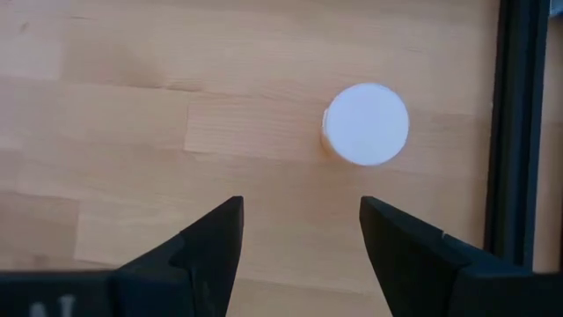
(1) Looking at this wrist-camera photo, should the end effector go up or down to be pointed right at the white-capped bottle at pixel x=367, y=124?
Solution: Move up in the image.
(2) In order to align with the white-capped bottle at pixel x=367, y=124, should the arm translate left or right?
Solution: I'm going with right.
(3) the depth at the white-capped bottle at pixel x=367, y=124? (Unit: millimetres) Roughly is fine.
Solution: Approximately 152 millimetres.
